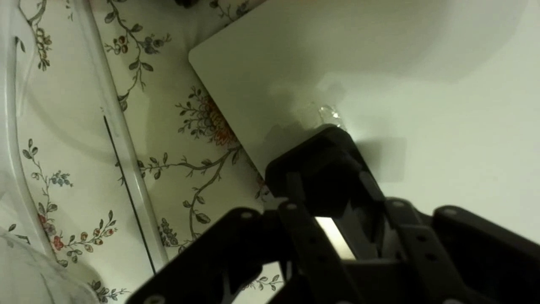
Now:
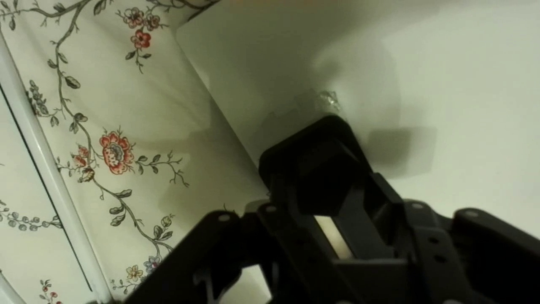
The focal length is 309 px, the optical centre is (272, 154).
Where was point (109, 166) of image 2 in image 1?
hidden
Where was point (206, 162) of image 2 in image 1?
hidden
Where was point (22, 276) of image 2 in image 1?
out of view
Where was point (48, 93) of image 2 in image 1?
[177, 226]
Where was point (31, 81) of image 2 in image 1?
[163, 217]
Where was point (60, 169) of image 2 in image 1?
hidden
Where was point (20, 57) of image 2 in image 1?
[156, 198]
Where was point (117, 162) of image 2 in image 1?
hidden
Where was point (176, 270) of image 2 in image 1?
on the gripper
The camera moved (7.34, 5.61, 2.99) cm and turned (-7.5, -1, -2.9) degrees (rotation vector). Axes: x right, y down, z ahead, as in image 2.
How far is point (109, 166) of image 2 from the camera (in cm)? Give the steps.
In image 1: hidden, so can't triangulate
Estimated depth ≈ 20.5 cm
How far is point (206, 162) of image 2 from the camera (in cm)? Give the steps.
In image 1: hidden, so can't triangulate
Estimated depth ≈ 20.6 cm
